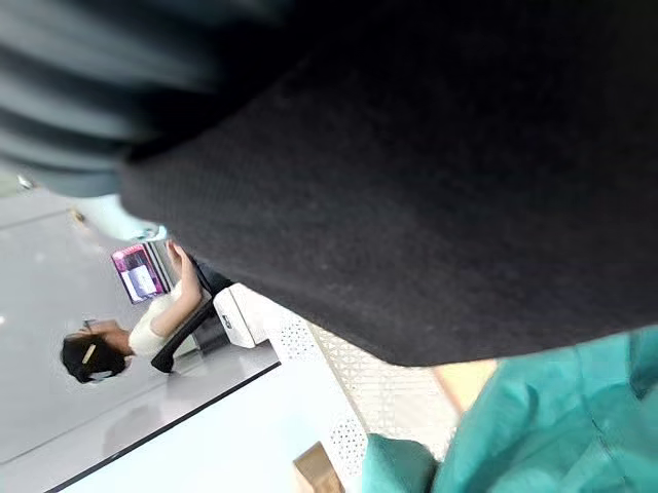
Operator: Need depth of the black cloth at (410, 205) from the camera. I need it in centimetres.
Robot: 5.5 cm
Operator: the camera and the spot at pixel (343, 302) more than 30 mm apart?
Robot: Yes
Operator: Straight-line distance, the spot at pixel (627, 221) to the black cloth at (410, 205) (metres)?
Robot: 0.047 m
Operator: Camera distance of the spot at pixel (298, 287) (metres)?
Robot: 0.074 m
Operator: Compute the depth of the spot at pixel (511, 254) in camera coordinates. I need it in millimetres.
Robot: 57 mm
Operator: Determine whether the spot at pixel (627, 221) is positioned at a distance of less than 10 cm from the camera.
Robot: Yes
